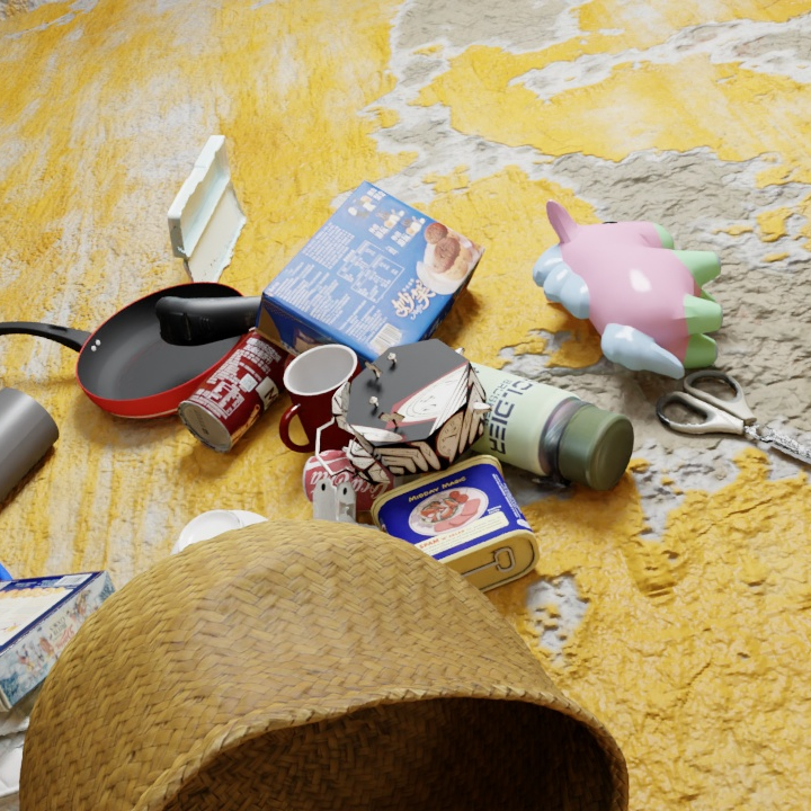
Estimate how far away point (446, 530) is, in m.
0.81
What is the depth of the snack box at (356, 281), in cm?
107.1
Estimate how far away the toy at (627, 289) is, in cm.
96.7
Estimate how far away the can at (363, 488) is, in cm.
92.1
